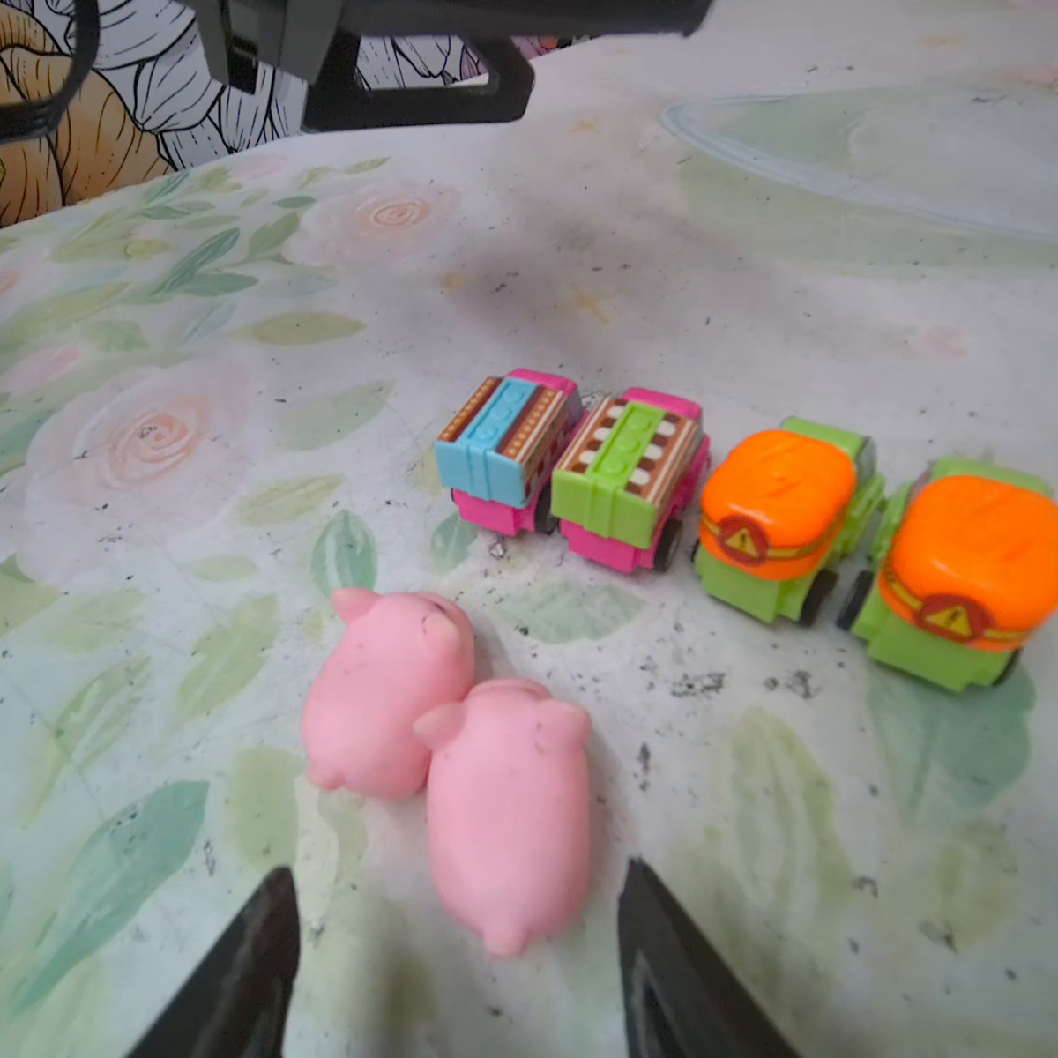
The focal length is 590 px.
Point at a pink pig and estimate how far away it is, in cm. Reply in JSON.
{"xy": [506, 777], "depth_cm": 10.5}
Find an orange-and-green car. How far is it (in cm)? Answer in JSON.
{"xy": [971, 560], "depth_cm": 10.5}
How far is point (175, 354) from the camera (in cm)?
26.1
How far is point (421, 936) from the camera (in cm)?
11.4
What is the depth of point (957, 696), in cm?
12.6
